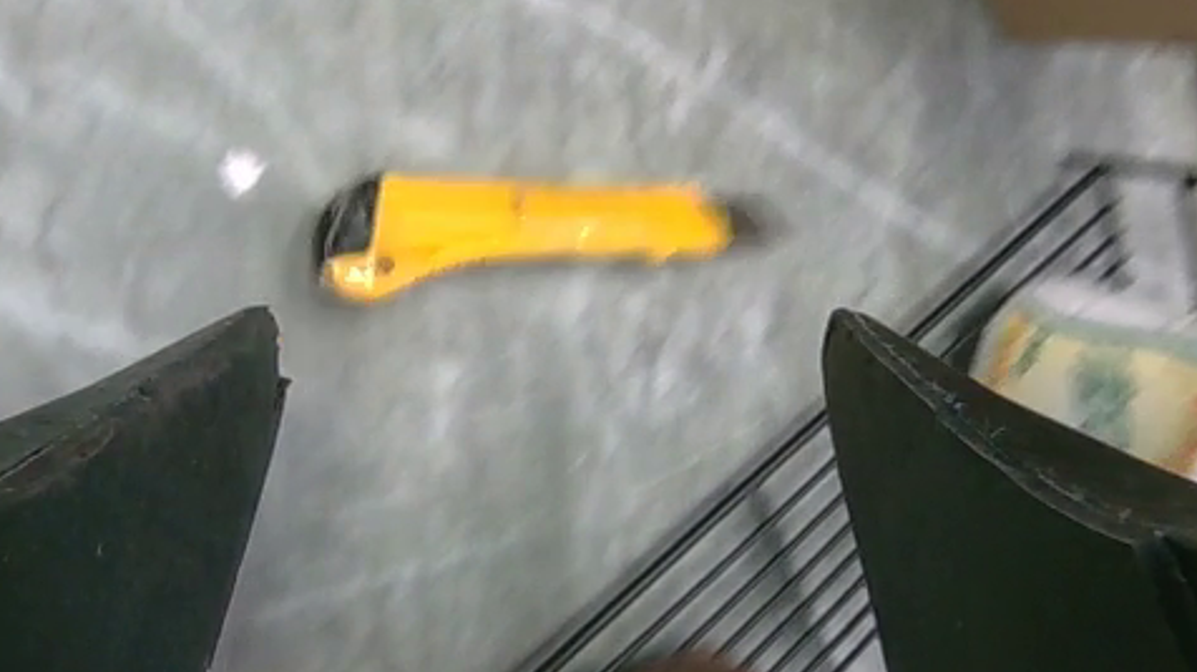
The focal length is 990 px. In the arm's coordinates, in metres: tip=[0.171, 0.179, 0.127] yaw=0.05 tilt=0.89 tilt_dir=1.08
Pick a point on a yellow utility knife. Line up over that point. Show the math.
Yellow utility knife: pixel (396, 230)
Where the gripper would land: (309, 225)
Gap right in the image ~ 0.020 m
Gap up in the image ~ -0.001 m
Image right, in the arm's axes = (cos(yaw), sin(yaw)) = (cos(0.05), sin(0.05)) = (0.999, 0.050)
Image up, in the arm's axes = (-sin(yaw), cos(yaw)) = (-0.050, 0.999)
Move = gap right * image right + gap up * image up = 0.020 * (0.999, 0.050) + (-0.001) * (-0.050, 0.999) = (0.020, 0.000) m
Goal = tip + move = (0.171, 0.179) + (0.020, 0.000) = (0.191, 0.179) m
Distance to move = sqrt(0.020**2 + 0.000**2) = 0.02000 m
Already lined up (within 0.02 m)? 0.02000 >= 0.02, so no
